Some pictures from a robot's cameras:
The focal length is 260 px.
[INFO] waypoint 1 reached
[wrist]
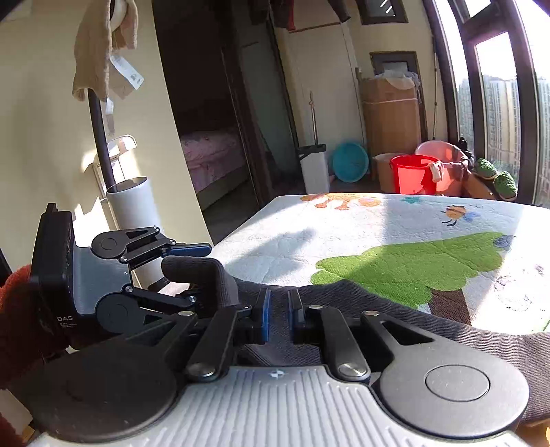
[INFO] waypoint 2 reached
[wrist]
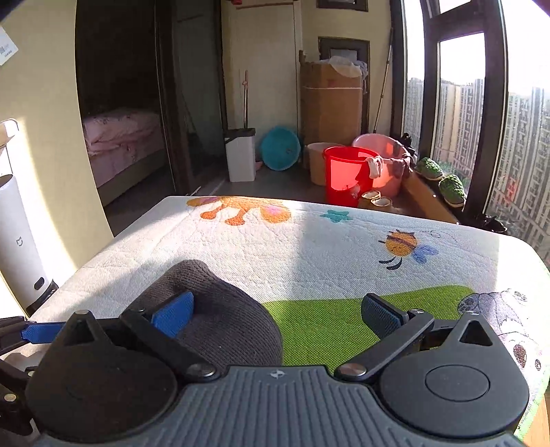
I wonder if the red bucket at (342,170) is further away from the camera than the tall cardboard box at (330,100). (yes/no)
No
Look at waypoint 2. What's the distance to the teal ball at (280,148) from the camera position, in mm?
2002 millimeters
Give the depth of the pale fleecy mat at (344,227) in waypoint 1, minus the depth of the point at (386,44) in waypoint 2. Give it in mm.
-1149 millimeters
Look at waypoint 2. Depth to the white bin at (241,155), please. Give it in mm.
1778 millimeters
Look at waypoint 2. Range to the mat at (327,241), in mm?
291 millimeters
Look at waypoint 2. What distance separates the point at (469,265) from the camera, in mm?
224 millimeters
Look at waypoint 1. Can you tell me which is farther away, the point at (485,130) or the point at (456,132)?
The point at (456,132)
